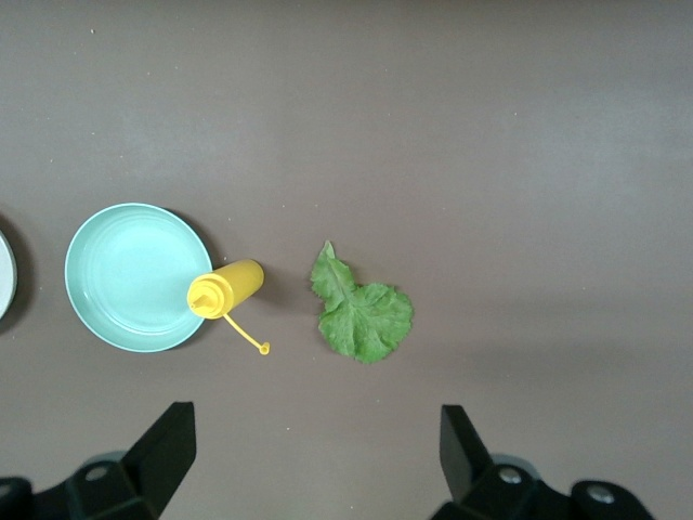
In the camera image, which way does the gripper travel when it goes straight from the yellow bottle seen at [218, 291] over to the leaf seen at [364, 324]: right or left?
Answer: Right
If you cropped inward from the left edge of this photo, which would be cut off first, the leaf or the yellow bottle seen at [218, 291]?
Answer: The yellow bottle
